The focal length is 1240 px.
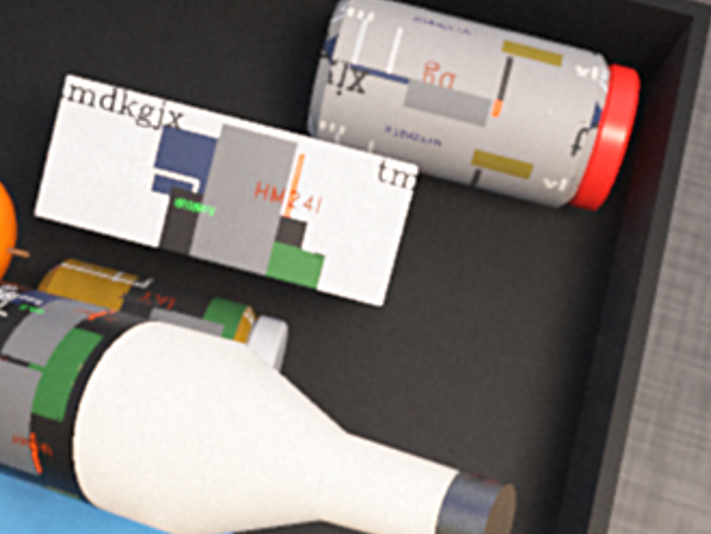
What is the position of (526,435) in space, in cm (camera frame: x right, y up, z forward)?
(8.7, -8.6, 63.1)

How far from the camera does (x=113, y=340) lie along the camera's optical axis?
18.10 inches

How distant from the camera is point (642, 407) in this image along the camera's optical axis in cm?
64.2

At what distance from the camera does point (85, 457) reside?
447mm

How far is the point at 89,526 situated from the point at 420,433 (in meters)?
0.17

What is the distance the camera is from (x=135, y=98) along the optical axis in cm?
55.2

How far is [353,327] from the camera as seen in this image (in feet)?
2.11

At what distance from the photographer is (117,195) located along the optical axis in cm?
55.3

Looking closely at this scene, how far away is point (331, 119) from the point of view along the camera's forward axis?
0.62 meters

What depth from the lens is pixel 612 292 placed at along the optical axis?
2.106 ft

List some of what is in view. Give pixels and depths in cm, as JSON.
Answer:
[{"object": "jar", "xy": [472, 102], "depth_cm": 60.4}, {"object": "bottle", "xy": [115, 411], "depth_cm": 44.1}, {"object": "box", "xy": [225, 191], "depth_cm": 55.2}]

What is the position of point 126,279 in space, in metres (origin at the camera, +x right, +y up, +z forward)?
(-0.107, -0.006, 0.578)
